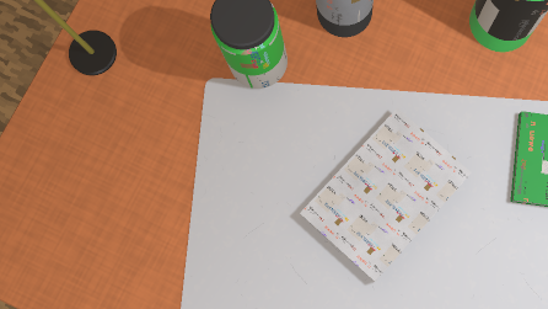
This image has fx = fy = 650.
Estimate the distance from the camera to the spot at pixel (415, 164). (in m) Digits only.
=> 0.817
Estimate the distance from the camera to the spot at pixel (0, 298). (in m) Digits only.
=> 0.860
Estimate the distance from the camera to the spot at pixel (349, 27). (in m) Digits only.
=> 0.856
Estimate the distance from the camera to the spot at pixel (506, 4). (in m) Digits only.
=> 0.738
Estimate the distance from the camera to the spot at pixel (90, 203). (in m) Digits only.
=> 0.874
Estimate the distance from the camera to the spot at pixel (231, 24). (in m) Digits only.
=> 0.744
